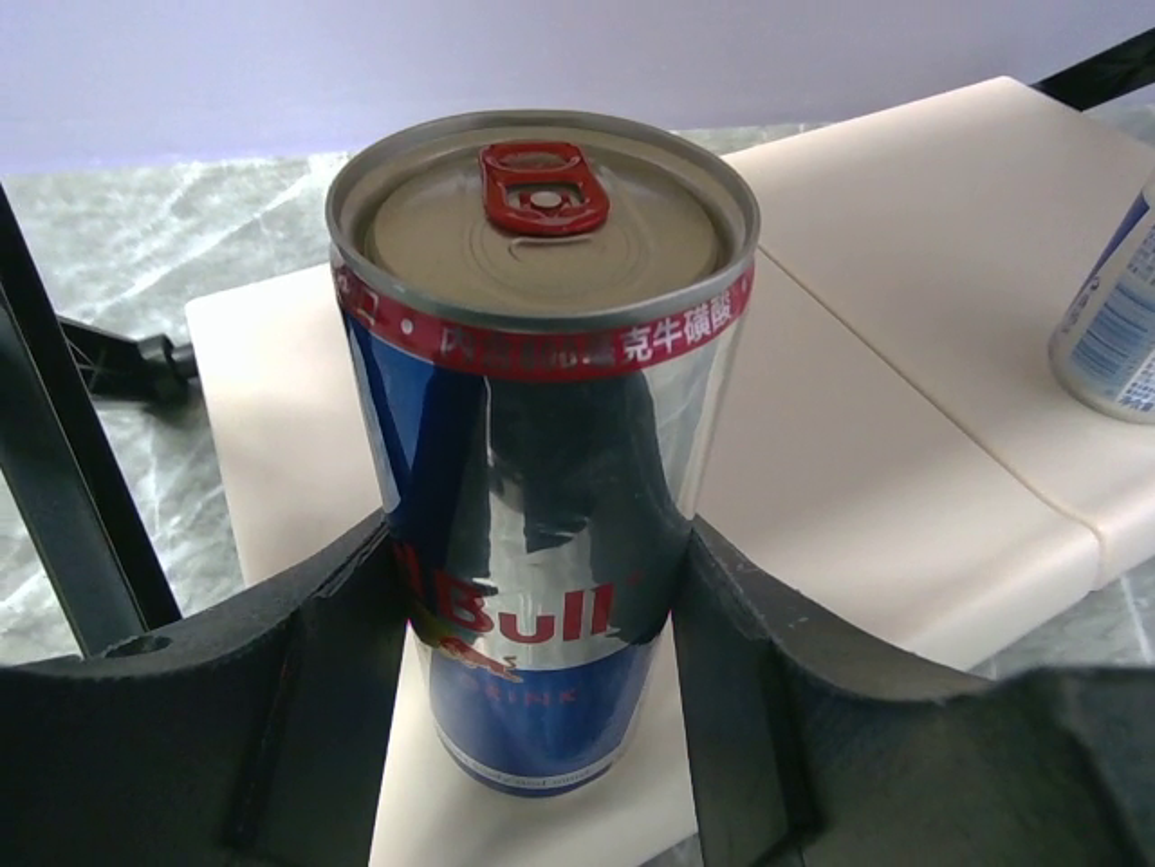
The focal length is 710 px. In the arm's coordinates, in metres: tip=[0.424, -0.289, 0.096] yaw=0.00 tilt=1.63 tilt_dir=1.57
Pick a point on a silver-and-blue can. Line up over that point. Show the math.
Silver-and-blue can: at (544, 270)
Where the gripper would land: (547, 522)
Offset right in the picture ≈ 0.002 m
Offset up in the picture ≈ -0.022 m (as if seen from straight overhead; perspective puts the point's pixel above the landing spot)
Picture right, in the arm's axes = (cos(yaw), sin(yaw)) = (cos(0.00), sin(0.00)) = (1.000, 0.000)
Picture up, in the arm's axes = (-sin(yaw), cos(yaw)) = (0.000, 1.000)
Move = offset right * picture right + offset up * picture up = 0.002 * (1.000, 0.000) + (-0.022) * (0.000, 1.000) = (0.002, -0.022) m
Goal = tip + move = (0.424, -0.289) + (0.002, -0.022) = (0.426, -0.311) m
Length of the move = sqrt(0.002^2 + (-0.022)^2) = 0.022 m
Lined up before moving (within 0.02 m)? 0.022 >= 0.02, so no
